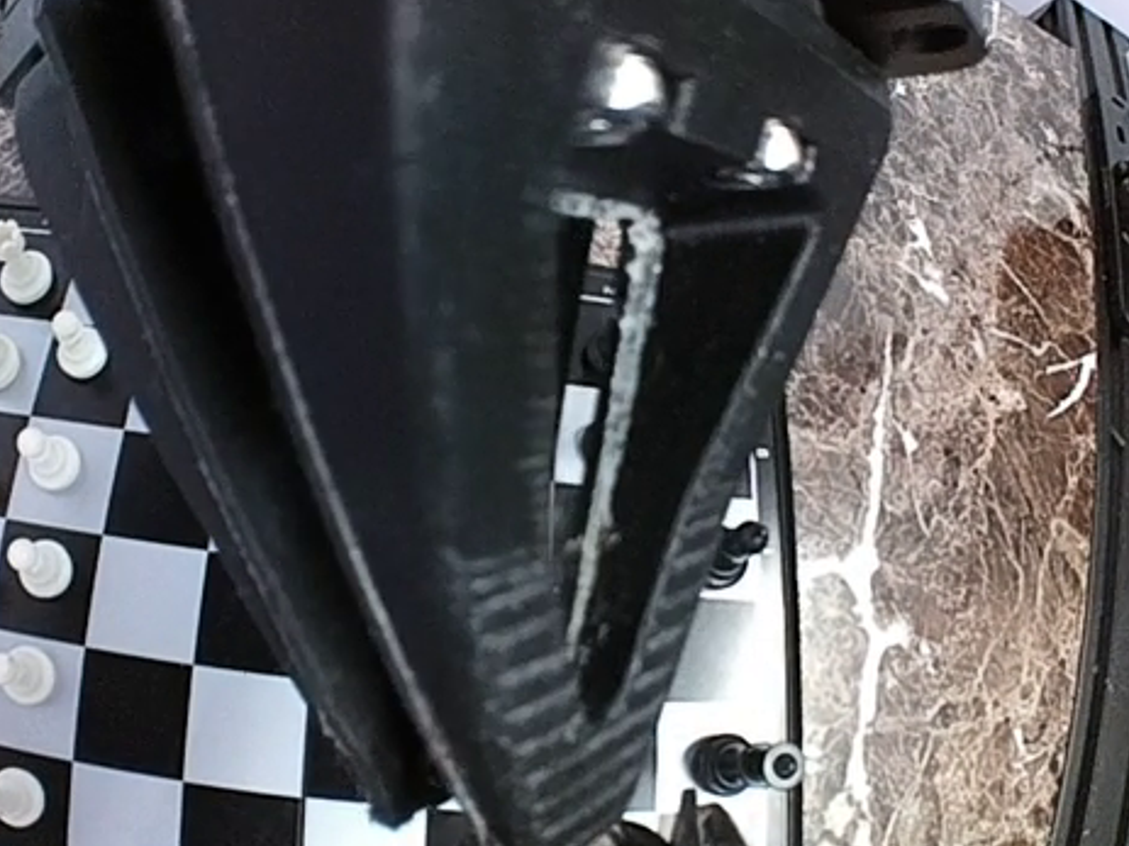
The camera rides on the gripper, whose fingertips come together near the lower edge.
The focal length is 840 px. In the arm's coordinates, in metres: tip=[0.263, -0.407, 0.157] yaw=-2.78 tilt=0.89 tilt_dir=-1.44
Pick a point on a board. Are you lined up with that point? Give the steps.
Board: pixel (203, 844)
Going straight down, the gripper lands at: (601, 842)
Offset right in the picture: about -0.070 m
Offset up in the picture: about -0.016 m
Picture right, in the arm's axes = (cos(yaw), sin(yaw)) = (cos(-2.78), sin(-2.78)) = (-0.935, -0.354)
Picture up, in the arm's axes = (-sin(yaw), cos(yaw)) = (0.354, -0.935)
Move = offset right * picture right + offset up * picture up = -0.070 * (-0.935, -0.354) + (-0.016) * (0.354, -0.935) = (0.060, 0.040) m
New position = tip + move = (0.263, -0.407) + (0.060, 0.040) = (0.323, -0.367) m
Length of the move = sqrt(0.060^2 + 0.040^2) = 0.072 m
Lined up (within 0.02 m)? 0.072 >= 0.02, so no
